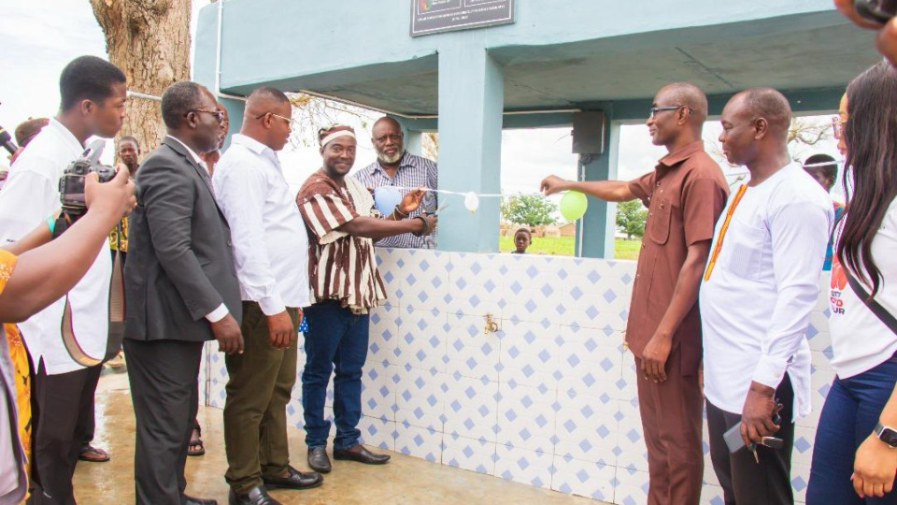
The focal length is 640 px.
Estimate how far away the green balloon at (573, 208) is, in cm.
358.2
